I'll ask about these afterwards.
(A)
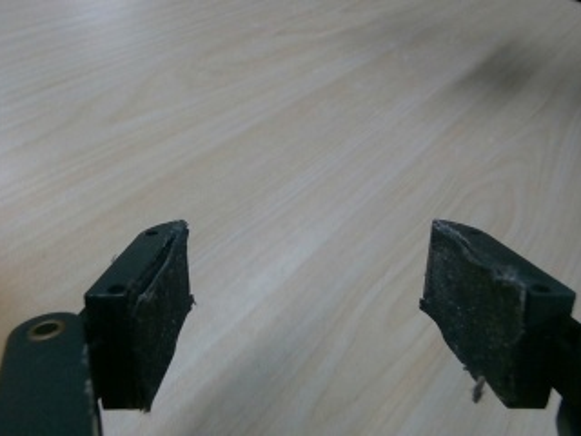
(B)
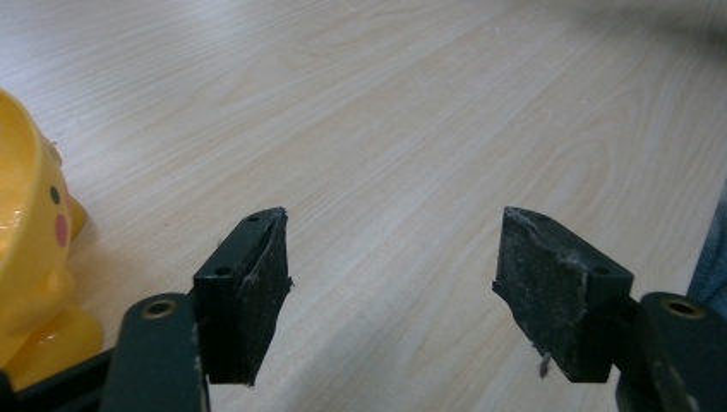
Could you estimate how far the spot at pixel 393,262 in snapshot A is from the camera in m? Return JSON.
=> {"result_m": 0.182}
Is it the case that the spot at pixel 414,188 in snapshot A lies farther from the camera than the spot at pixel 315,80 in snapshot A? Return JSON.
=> {"result": false}
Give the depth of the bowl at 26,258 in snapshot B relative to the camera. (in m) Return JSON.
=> {"result_m": 0.095}
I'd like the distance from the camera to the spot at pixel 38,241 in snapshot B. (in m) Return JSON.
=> {"result_m": 0.099}
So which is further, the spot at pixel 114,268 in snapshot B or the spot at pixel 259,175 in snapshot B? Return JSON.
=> {"result": "spot at pixel 259,175 in snapshot B"}
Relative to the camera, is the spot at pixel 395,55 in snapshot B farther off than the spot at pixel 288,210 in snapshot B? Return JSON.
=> {"result": true}
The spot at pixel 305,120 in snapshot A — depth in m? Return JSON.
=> {"result_m": 0.244}
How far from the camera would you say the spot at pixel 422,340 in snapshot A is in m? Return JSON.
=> {"result_m": 0.158}
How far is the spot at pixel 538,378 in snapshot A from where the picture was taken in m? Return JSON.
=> {"result_m": 0.071}
